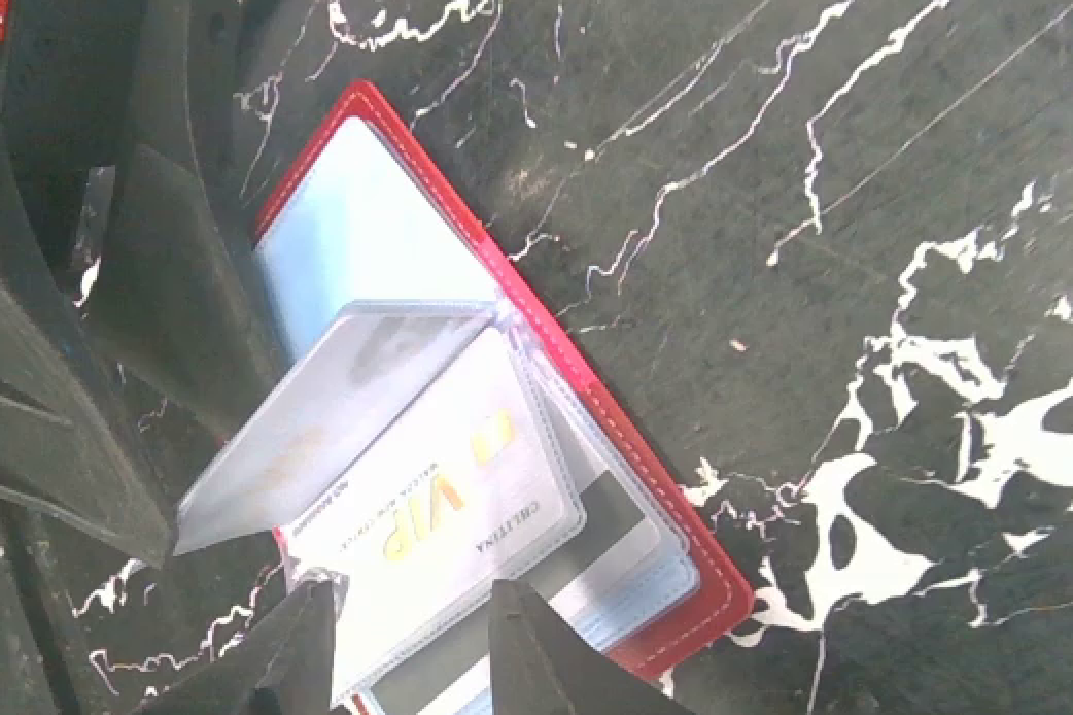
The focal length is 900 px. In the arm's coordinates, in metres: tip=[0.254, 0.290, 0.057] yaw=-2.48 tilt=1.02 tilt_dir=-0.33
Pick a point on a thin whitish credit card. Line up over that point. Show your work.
Thin whitish credit card: at (447, 509)
Spot straight below the gripper: (552, 563)
Offset right in the image: about -0.023 m
Offset up in the image: about 0.010 m
Image right, in the arm's axes = (cos(yaw), sin(yaw)) = (cos(-2.48), sin(-2.48)) = (-0.789, -0.614)
Image up, in the arm's axes = (-sin(yaw), cos(yaw)) = (0.614, -0.789)
Move = offset right * image right + offset up * image up = -0.023 * (-0.789, -0.614) + 0.010 * (0.614, -0.789) = (0.024, 0.006) m
New position = tip + move = (0.254, 0.290) + (0.024, 0.006) = (0.278, 0.296) m
Length of the move = sqrt(0.024^2 + 0.006^2) = 0.025 m
Lined up to begin with (within 0.02 m)? 0.025 >= 0.02, so no
